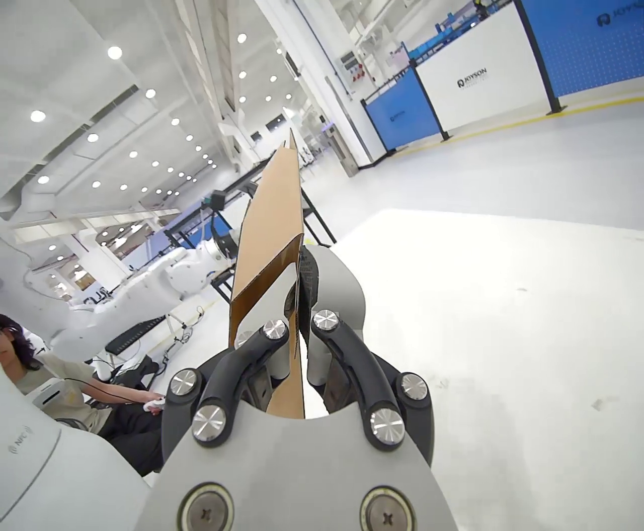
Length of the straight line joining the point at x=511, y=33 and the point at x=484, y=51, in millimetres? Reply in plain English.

The real-world distance between the point at x=511, y=33 and the point at x=484, y=51 is approximately 319 millimetres.

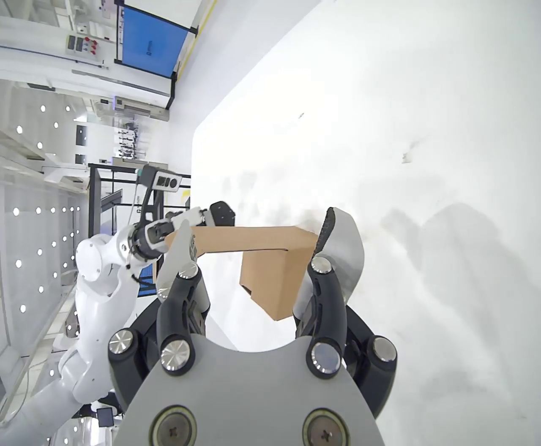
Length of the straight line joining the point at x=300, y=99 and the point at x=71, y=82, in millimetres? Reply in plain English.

The real-world distance between the point at x=300, y=99 and the point at x=71, y=82 is approximately 3798 millimetres.

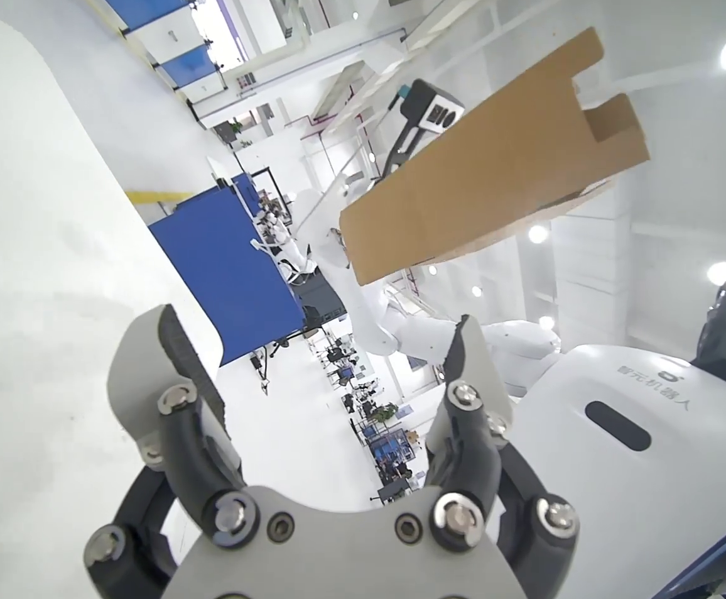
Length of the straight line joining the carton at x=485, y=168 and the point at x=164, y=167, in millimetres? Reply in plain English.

The real-world distance between the carton at x=485, y=168 and the point at x=164, y=167 is approximately 3913 millimetres.

